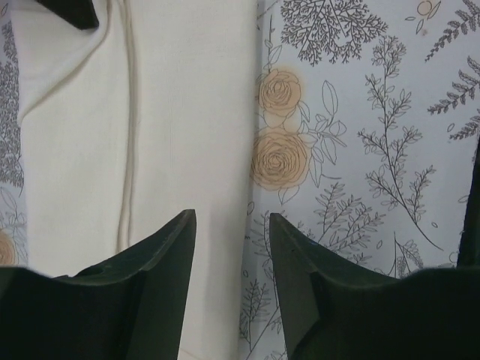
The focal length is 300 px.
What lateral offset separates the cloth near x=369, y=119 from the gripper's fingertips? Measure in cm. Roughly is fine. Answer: right by 8
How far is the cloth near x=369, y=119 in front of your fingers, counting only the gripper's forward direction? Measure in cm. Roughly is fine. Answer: 6
